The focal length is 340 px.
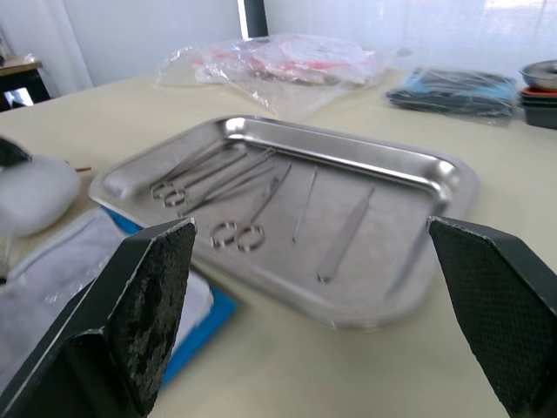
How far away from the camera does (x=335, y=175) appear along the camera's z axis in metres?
0.338

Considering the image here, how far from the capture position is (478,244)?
76 mm

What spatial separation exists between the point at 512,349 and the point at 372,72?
0.572 metres

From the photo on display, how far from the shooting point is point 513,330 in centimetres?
6.6

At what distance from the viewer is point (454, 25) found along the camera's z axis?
2.100 ft

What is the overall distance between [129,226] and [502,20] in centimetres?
68.5

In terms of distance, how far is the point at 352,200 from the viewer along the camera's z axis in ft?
0.986

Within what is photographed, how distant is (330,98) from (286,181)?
0.241m

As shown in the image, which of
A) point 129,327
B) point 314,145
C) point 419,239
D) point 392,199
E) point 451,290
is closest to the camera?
point 129,327

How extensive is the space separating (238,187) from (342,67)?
1.100ft

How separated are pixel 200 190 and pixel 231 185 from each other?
0.103 ft

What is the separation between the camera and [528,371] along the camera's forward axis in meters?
0.062

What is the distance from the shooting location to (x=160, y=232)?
7.8cm

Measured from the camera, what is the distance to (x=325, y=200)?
30.7 cm

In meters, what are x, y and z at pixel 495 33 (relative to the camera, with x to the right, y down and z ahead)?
(0.384, -0.306, 0.600)

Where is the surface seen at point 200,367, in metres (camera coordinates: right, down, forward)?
(-0.041, 0.085, 0.178)

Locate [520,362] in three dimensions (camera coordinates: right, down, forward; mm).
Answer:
(46, 30, 64)

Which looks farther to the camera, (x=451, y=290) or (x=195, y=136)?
(x=195, y=136)

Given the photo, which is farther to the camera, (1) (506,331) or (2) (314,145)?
(2) (314,145)

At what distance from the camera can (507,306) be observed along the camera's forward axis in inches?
2.64

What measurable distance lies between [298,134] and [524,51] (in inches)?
19.36

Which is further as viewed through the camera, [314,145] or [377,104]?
[377,104]

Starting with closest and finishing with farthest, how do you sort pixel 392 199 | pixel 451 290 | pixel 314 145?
pixel 451 290 → pixel 392 199 → pixel 314 145
